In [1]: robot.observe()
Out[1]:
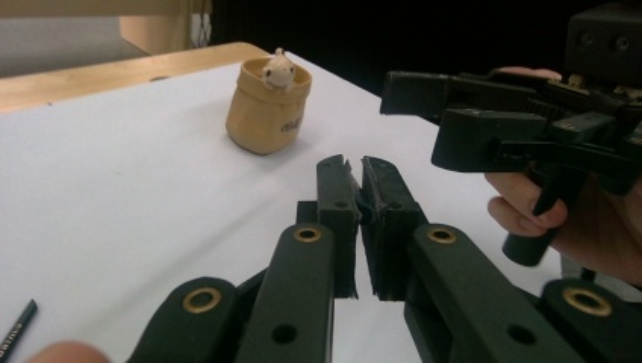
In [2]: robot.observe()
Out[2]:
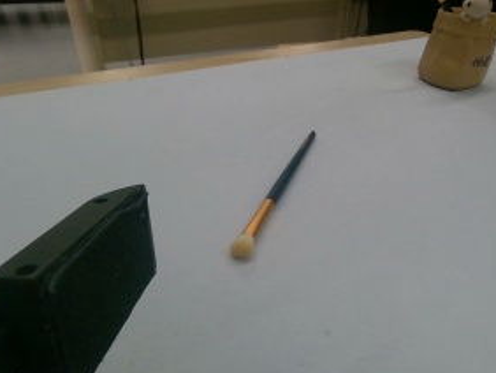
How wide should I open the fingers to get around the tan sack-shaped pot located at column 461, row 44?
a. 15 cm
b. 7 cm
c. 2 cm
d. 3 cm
b
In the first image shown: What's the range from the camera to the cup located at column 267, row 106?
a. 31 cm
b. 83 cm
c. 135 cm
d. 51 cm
a
